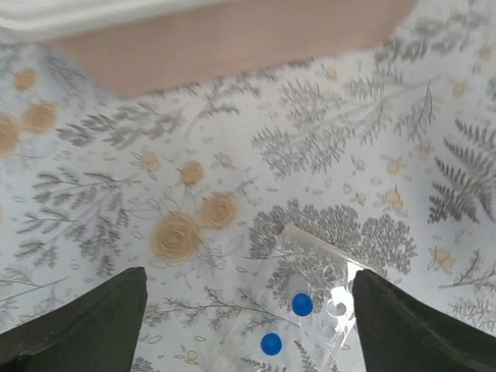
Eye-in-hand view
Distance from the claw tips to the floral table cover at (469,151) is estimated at 28 cm.
